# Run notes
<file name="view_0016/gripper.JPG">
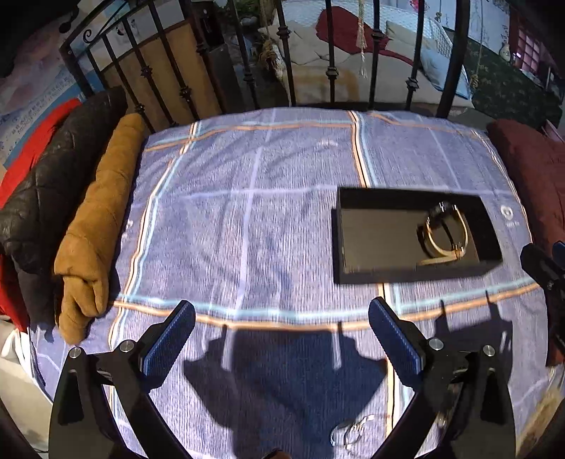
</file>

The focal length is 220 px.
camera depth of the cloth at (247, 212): 10.1 inches
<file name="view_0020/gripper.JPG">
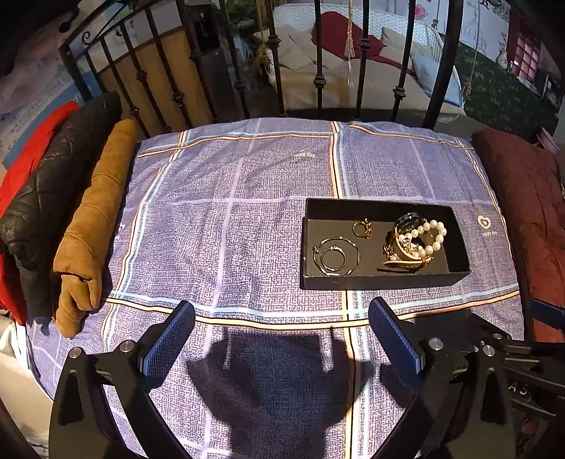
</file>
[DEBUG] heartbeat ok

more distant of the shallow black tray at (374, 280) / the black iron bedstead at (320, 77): the black iron bedstead
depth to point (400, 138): 13.2 inches
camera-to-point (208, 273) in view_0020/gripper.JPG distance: 9.5 inches
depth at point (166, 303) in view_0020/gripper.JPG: 8.6 inches
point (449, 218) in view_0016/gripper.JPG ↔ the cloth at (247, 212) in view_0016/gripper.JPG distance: 10.2 inches
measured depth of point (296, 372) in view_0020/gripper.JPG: 7.1 inches
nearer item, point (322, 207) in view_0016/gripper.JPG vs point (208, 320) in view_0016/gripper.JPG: point (208, 320) in view_0016/gripper.JPG
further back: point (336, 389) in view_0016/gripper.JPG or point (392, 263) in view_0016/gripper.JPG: point (392, 263) in view_0016/gripper.JPG
